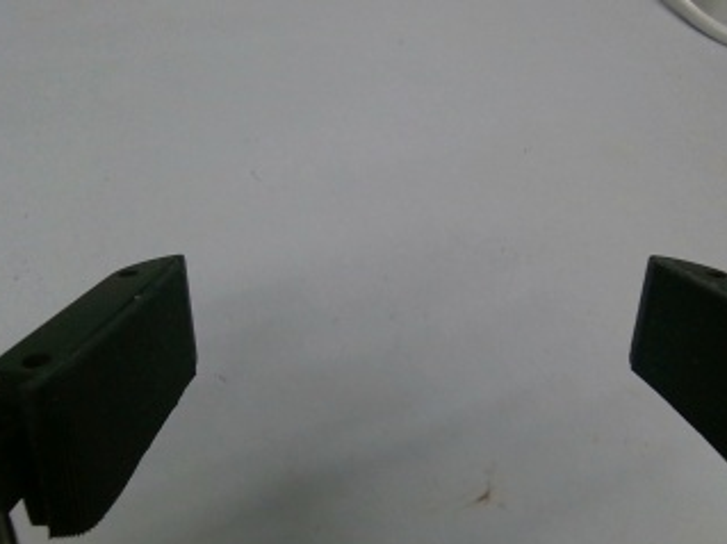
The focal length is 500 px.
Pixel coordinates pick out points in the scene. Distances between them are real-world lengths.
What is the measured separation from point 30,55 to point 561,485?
0.745 ft

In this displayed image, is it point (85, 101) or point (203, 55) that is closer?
point (85, 101)

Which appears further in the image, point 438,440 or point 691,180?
point 691,180

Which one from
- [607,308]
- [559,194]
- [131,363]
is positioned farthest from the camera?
[559,194]

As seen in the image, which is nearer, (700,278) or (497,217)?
(700,278)

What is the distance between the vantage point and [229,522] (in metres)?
0.11

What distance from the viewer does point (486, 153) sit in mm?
189

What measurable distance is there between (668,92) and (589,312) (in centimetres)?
14.4

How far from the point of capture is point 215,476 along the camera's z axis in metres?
0.12

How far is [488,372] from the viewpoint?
0.14m

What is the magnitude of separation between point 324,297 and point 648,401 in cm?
10.1

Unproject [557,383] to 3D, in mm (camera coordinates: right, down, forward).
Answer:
(57, 33, 142)

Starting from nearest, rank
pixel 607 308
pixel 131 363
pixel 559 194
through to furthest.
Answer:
pixel 131 363 → pixel 607 308 → pixel 559 194

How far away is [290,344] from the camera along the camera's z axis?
138mm

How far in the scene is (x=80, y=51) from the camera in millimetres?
188

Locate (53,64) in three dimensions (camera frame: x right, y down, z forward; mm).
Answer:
(-113, -76, 182)

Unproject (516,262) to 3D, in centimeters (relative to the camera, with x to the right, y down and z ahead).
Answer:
(5.1, -0.3, 16.3)

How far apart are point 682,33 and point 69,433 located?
327 millimetres

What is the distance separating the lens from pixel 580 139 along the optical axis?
7.94 inches

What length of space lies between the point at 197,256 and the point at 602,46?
0.22 m

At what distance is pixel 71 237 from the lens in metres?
0.15

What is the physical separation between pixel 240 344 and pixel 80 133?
9.5 cm

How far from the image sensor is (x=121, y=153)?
165 mm
